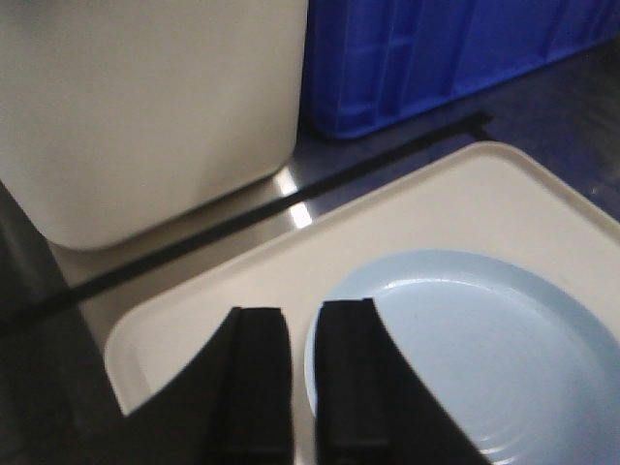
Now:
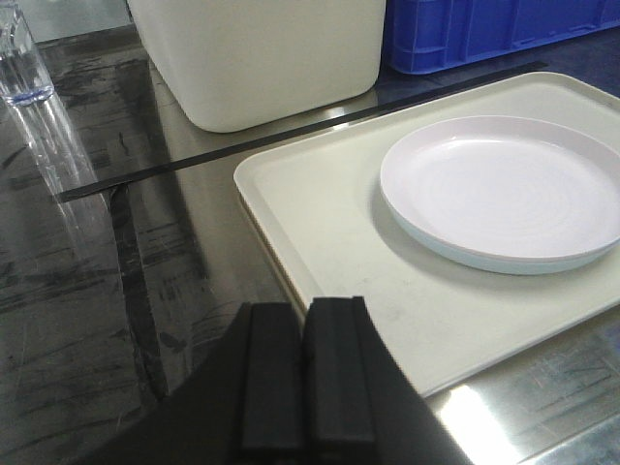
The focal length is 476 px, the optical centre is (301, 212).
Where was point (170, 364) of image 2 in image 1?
out of view
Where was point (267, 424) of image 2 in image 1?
on the gripper
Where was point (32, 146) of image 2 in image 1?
out of view
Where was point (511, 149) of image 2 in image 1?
[464, 285]
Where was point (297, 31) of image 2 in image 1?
[179, 127]
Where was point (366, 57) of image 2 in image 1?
[278, 133]
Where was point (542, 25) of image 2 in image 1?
[486, 63]
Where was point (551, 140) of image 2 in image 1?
[511, 274]
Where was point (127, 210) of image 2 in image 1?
out of view
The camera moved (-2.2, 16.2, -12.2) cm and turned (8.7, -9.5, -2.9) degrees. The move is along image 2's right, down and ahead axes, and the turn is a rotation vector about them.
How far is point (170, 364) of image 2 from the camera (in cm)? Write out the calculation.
Match in image 1: out of view, so can't triangulate
Depth by eye ~ 29.3 cm
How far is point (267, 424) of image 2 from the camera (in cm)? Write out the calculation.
Match in image 1: it moves with the camera, so can't triangulate
Depth by eye ~ 7.7 cm
